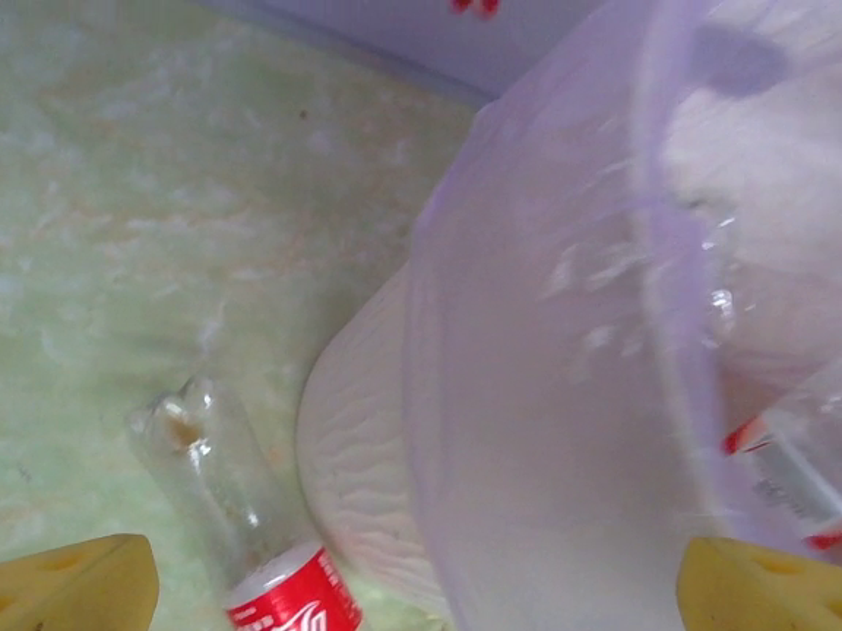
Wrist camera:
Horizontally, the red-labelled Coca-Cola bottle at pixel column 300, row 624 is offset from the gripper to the left.
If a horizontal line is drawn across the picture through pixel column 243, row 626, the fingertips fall above it.
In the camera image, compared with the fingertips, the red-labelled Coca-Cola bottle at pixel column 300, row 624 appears lower.
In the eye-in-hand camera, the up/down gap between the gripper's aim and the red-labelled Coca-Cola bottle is 18.9cm down.
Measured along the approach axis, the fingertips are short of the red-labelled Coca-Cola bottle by 11.4cm.
